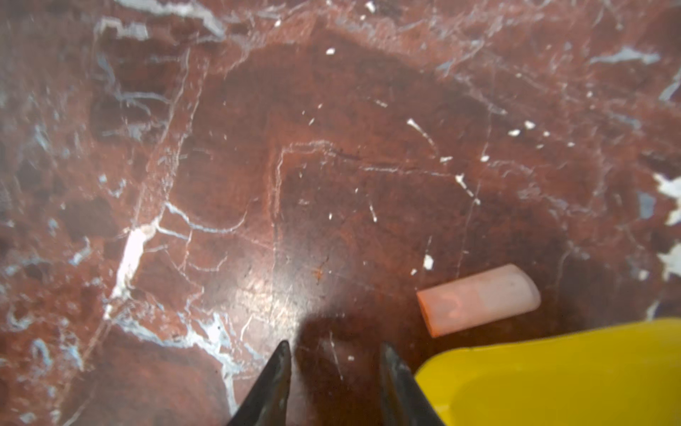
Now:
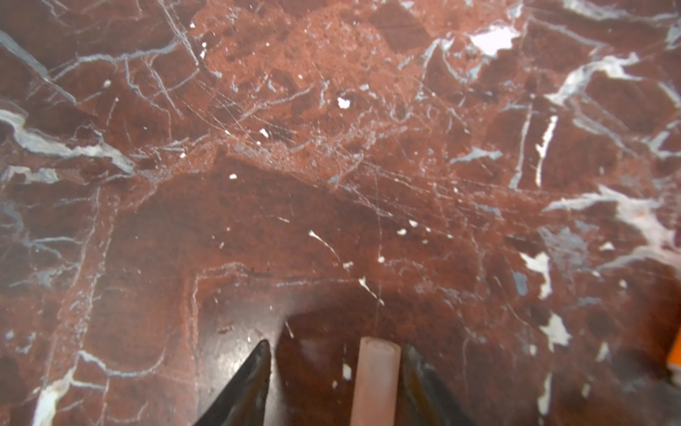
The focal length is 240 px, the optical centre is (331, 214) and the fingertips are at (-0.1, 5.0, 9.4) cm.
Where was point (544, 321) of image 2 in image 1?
[665, 248]
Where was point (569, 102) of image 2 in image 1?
out of view
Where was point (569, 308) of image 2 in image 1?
out of view
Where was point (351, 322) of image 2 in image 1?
[440, 217]
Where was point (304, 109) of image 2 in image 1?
out of view
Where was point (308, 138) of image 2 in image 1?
[420, 18]
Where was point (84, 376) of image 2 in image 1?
[169, 225]
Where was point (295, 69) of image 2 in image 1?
out of view
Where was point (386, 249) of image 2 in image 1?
[493, 148]
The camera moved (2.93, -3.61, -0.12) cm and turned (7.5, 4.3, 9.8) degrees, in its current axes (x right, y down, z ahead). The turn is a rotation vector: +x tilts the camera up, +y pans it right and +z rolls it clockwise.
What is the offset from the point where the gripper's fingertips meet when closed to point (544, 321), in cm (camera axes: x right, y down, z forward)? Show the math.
In image 1: (665, 248)
Lens distortion: small
With the camera's turn undone = (665, 248) rotated by (-7.5, -4.3, -9.8) degrees = (624, 224)
Parallax in y = 224 - 321 = -97 px
Pixels from centre = 224 - 214 = 10 px
Depth = (focal length · move down - pixels from centre · move ahead) / parallax = (240 · (-3.61) - 10 · (-0.12)) / (-97) = (-866.4 - (-1.2)) / (-97) = -865.2 / (-97) = 8.9 cm
Right of the camera ≈ 7.9 cm
Down from the camera ≈ 3.7 cm
From the fingertips = (right, down, depth) - fingertips = (7.9, 3.7, 8.9) - (-0.1, 5.0, 9.4) = (8.0, -1.3, -0.5) cm
Between the fingers? no
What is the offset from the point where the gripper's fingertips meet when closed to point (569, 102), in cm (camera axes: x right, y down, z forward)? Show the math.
In image 1: out of view, so can't triangulate
Depth ≈ 10.8 cm
Right of the camera ≈ 10.7 cm
Down from the camera ≈ -4.8 cm
From the fingertips = (right, down, depth) - fingertips = (10.7, -4.8, 10.8) - (-0.1, 5.0, 9.4) = (10.8, -9.8, 1.4) cm
Between the fingers? no
